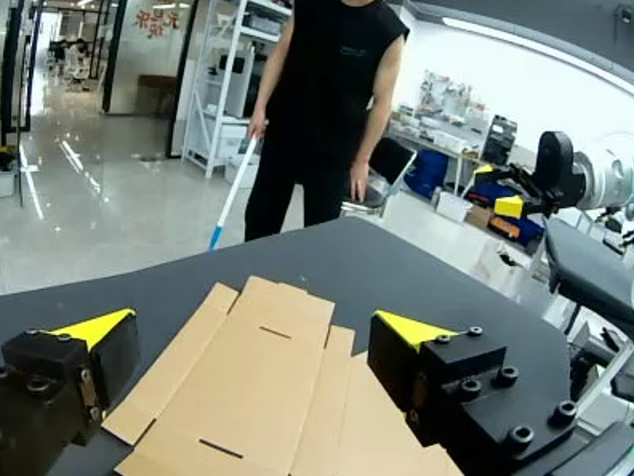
- camera distance pixel (175, 66) minus pixel (529, 322): 97.2 inches
- camera range to pixel (80, 306): 13.7 inches
- pixel (340, 0) behind pixel (319, 238) (depth): 5.2 inches
- pixel (15, 68) distance from viewpoint: 54.3 inches
- pixel (52, 117) depth: 129.3 inches
- pixel (340, 0) to pixel (52, 117) dist: 174.0 inches
